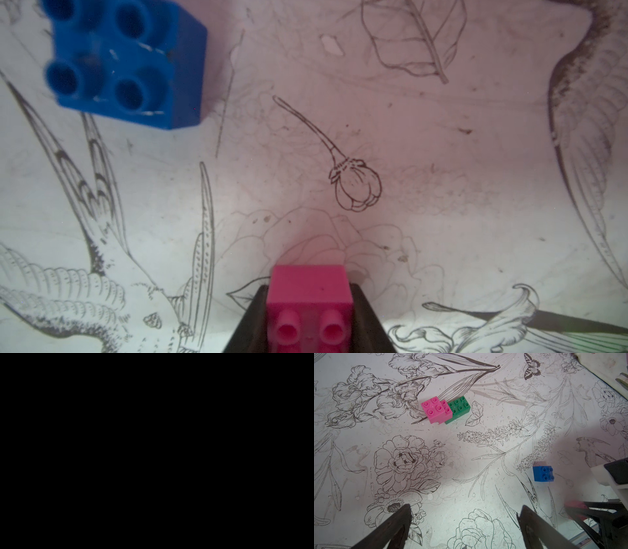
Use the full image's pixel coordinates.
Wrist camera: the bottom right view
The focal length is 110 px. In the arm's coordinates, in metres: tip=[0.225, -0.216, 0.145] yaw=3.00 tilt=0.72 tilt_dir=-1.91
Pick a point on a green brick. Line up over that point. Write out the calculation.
Green brick: pixel (461, 406)
Spot straight below the gripper: (455, 491)
Gap right in the picture ≈ 0.008 m
Gap up in the picture ≈ 0.165 m
Picture right, in the arm's axes = (cos(yaw), sin(yaw)) = (cos(3.00), sin(3.00)) = (-0.990, 0.141)
Picture up, in the arm's axes = (-sin(yaw), cos(yaw)) = (-0.141, -0.990)
Move = gap right × picture right + gap up × picture up = 0.008 × (-0.990, 0.141) + 0.165 × (-0.141, -0.990) = (-0.031, -0.162) m
New position = tip + move = (0.225, -0.216) + (-0.031, -0.162) = (0.194, -0.378) m
Length of the move = √((-0.031)² + (-0.162)²) = 0.165 m
Lined up before moving (within 0.02 m)? 0.165 ≥ 0.02, so no
